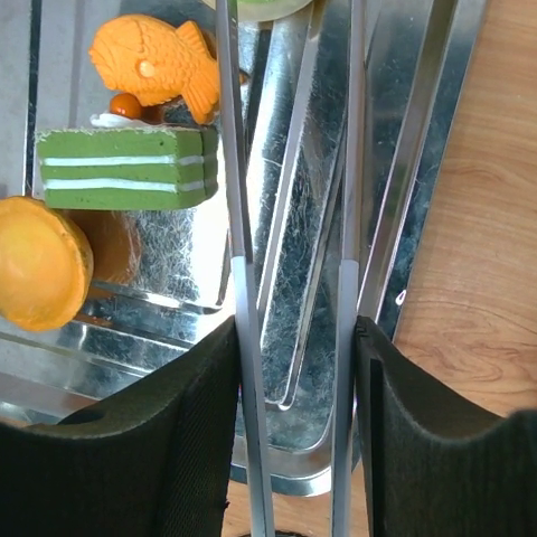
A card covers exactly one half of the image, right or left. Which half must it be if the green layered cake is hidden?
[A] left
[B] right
A

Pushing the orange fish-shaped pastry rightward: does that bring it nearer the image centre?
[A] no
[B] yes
B

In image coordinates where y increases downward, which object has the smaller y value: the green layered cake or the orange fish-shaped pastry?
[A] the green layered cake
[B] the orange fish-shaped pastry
B

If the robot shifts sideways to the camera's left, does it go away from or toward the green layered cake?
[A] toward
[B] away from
A

